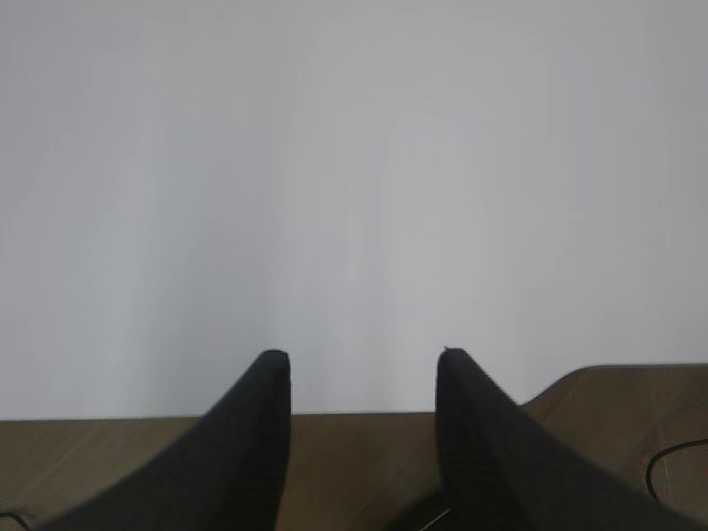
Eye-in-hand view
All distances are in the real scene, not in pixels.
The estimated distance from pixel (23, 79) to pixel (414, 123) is 10.8 inches.
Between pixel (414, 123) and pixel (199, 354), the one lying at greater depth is pixel (414, 123).
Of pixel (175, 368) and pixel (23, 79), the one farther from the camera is pixel (23, 79).
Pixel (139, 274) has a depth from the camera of 13.2 inches.
